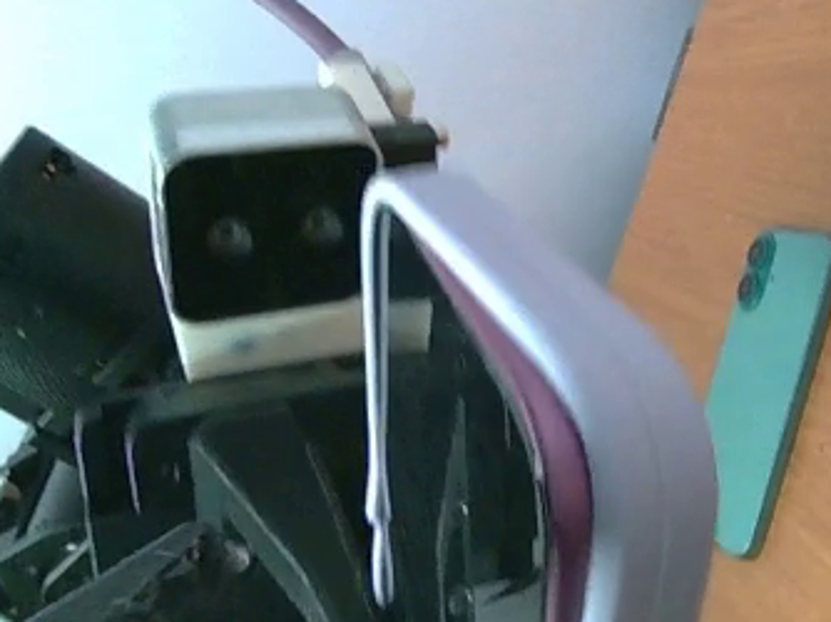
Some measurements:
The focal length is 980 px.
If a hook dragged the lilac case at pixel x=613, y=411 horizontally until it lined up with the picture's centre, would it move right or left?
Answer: left
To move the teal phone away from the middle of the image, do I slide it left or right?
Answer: right
